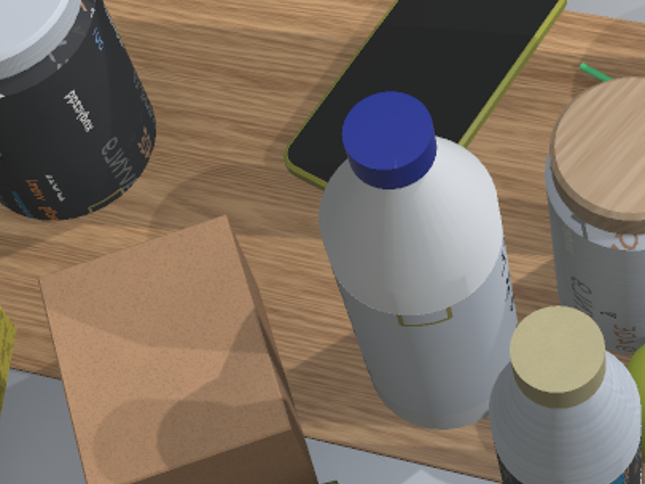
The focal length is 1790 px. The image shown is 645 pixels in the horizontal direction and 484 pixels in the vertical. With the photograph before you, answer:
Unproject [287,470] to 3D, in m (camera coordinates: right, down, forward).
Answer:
(-0.014, 0.089, 0.699)

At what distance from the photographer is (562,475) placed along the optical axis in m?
0.591

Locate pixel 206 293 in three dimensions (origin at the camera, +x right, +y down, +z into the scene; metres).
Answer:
(-0.045, 0.020, 0.699)

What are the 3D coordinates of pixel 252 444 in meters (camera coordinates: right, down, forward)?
(-0.026, 0.076, 0.670)

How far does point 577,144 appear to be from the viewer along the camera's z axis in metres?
0.645

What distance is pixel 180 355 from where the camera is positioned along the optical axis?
689 millimetres

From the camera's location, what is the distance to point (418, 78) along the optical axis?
0.801 meters

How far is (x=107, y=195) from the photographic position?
79.3 centimetres

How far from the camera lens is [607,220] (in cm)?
63.3

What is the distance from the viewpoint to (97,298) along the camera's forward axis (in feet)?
2.318

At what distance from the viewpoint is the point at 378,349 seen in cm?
67.4

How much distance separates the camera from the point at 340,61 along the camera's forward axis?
82.2 centimetres
